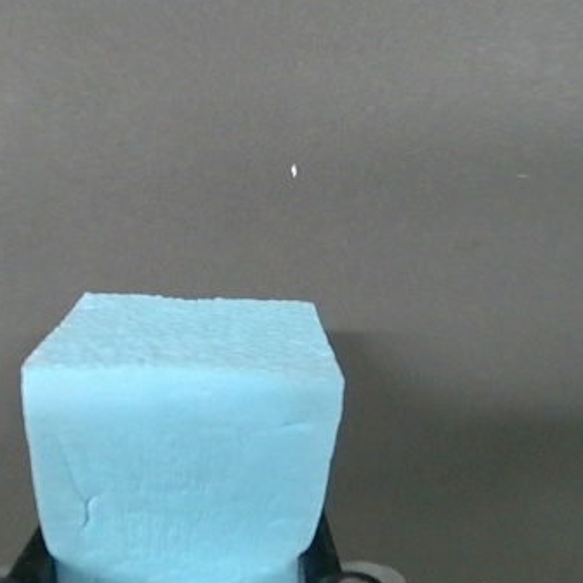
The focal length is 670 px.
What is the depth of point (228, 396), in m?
0.118
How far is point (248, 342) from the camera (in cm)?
13.5
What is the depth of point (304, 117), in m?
0.216
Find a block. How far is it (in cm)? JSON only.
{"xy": [181, 417], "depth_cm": 11.8}
